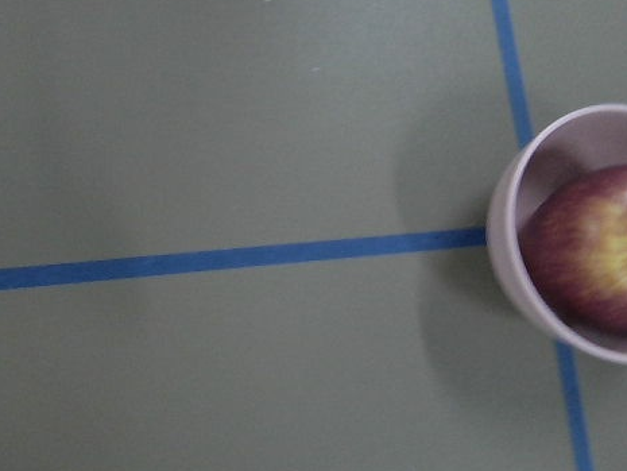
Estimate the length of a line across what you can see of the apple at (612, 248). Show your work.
Real span ≈ 7.6 cm
Edges: (612, 166), (612, 332)
Apparent span = 332 - 166 = 166 px
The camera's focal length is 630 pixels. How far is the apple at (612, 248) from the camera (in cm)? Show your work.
Distance = focal length × real span / apparent span = 630 × 7.6 / 166 = 28.8 cm
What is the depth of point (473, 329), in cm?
32.2
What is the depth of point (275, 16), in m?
0.324
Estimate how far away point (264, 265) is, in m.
0.308
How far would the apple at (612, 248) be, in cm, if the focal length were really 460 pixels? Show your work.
Distance = focal length × real span / apparent span = 460 × 7.6 / 166 = 21.1 cm
